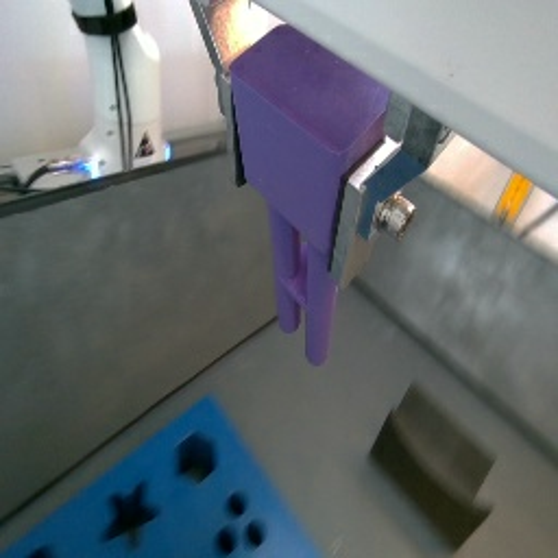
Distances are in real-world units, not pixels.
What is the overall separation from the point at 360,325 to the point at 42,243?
471 mm

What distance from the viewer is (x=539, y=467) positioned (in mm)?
481

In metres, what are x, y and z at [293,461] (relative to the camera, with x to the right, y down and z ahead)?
(0.025, 0.166, 0.419)

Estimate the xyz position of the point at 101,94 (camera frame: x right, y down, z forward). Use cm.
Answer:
(-27.3, -22.3, 53.9)

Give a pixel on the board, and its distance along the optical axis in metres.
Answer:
(171,491), 0.321 metres

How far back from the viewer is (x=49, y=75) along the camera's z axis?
760 millimetres

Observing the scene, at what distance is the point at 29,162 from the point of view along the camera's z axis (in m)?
0.681

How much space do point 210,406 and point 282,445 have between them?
0.345ft

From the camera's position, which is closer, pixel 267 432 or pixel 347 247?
pixel 347 247

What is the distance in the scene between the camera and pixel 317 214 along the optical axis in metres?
0.134

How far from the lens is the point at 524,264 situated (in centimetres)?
56.3

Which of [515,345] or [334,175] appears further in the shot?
[515,345]

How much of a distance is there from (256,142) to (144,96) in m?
0.505

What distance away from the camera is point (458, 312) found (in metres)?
0.580

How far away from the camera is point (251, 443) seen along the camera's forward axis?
0.422 metres

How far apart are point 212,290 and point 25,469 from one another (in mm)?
255

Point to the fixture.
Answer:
(434,469)

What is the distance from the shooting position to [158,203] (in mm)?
444

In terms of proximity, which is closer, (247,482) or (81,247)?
(247,482)
